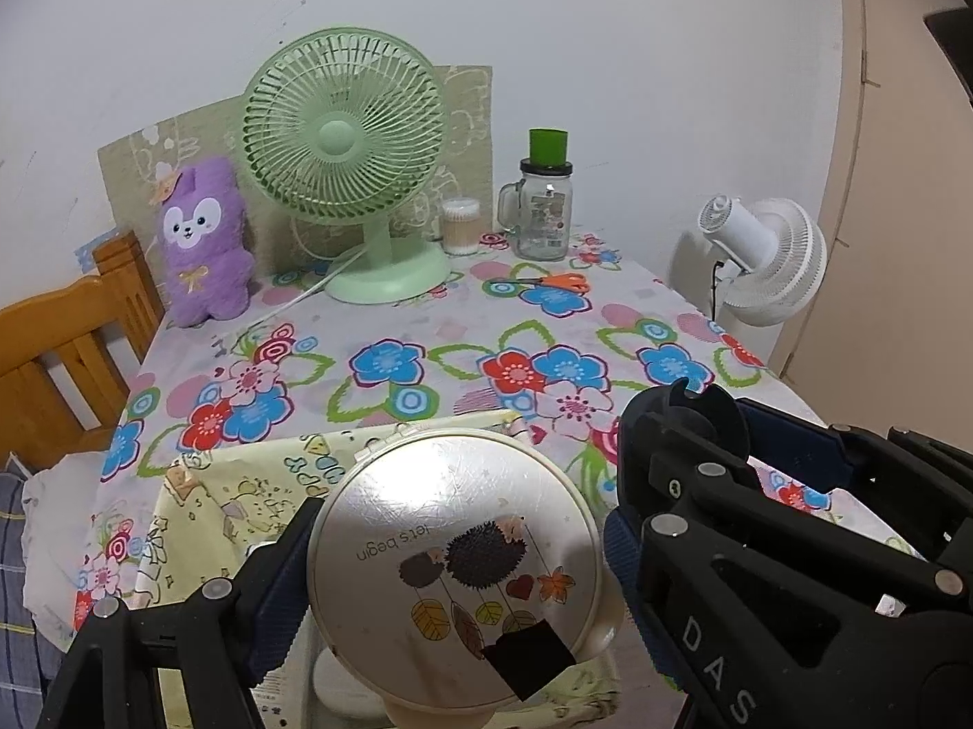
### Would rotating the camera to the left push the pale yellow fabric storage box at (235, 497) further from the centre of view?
no

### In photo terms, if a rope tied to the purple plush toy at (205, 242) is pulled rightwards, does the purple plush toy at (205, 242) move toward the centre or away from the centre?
toward the centre

